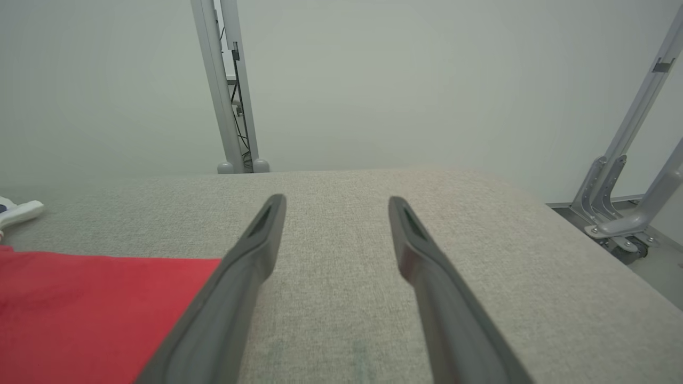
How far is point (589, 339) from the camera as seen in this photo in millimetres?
157

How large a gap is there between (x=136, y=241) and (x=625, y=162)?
1104mm

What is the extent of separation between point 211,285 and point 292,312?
11.2cm

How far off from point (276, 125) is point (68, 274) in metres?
0.490

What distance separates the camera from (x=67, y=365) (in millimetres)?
128

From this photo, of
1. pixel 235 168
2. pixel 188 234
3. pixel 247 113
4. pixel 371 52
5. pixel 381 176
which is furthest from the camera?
pixel 235 168

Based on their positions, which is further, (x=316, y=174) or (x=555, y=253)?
(x=316, y=174)

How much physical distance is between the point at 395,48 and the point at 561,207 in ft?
2.358

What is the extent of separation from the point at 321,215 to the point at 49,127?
0.703m

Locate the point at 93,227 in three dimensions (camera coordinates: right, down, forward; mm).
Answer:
(-226, 36, 231)

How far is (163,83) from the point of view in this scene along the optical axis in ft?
1.734

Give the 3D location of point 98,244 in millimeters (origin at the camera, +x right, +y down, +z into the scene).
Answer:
(-203, 47, 212)

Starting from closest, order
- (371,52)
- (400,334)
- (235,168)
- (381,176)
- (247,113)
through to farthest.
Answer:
(400,334)
(381,176)
(371,52)
(247,113)
(235,168)

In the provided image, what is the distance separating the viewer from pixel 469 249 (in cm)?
22.2

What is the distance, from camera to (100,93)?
0.521 meters

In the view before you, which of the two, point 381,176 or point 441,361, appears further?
point 381,176

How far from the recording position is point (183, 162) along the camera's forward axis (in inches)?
24.39

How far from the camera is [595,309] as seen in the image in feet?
0.579

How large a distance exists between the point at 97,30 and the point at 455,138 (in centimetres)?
79.2

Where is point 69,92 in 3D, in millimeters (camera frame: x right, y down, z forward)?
(-560, -199, 512)

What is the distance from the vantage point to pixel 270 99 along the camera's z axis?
0.580 metres

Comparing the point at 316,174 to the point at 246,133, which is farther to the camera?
the point at 246,133

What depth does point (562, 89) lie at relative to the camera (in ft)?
1.991
